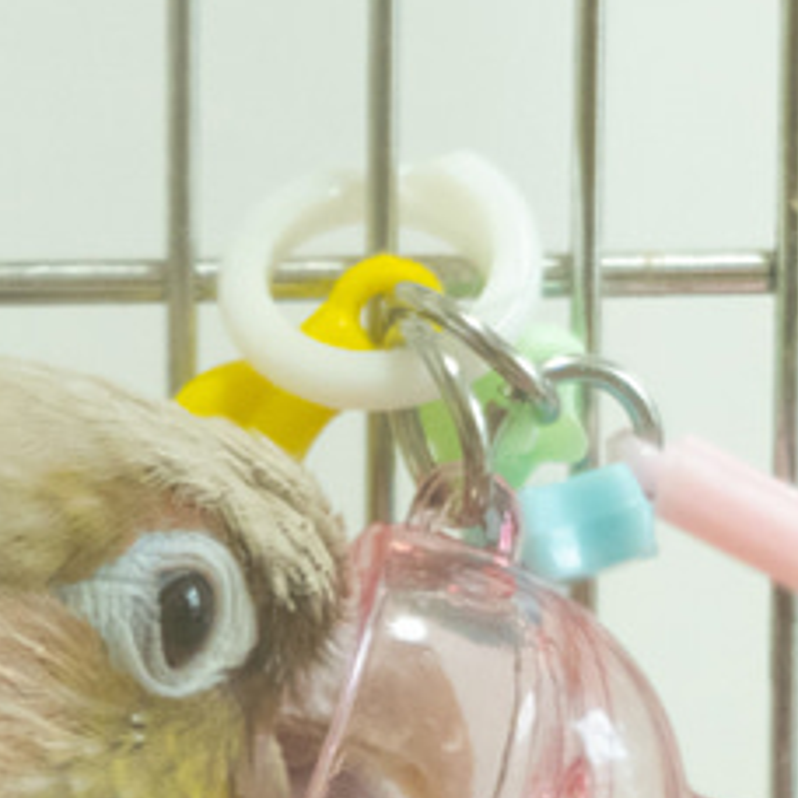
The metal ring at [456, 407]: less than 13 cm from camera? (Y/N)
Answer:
N.
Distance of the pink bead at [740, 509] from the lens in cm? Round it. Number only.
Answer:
22
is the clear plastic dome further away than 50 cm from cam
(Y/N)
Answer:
N.
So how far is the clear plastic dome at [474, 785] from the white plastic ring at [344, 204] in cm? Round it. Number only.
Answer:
5
